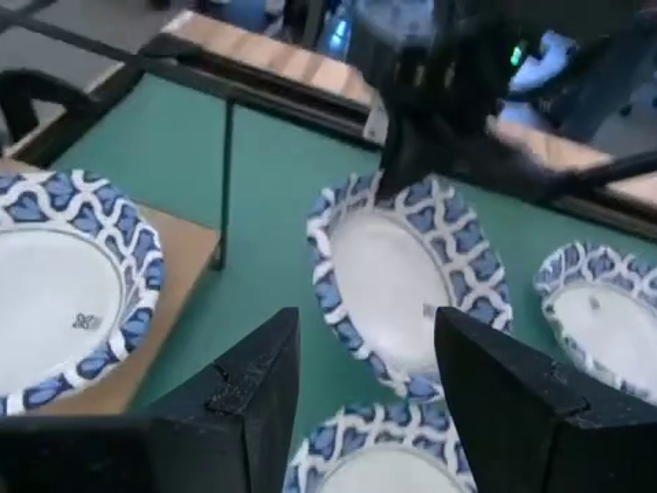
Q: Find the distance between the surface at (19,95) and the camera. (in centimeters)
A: 45.8cm
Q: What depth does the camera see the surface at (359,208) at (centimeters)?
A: 35.3cm
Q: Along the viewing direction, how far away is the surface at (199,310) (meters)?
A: 0.378m
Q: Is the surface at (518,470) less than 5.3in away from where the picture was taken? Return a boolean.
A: true
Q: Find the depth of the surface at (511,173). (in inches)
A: 10.2in
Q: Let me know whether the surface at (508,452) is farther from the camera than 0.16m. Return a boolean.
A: false
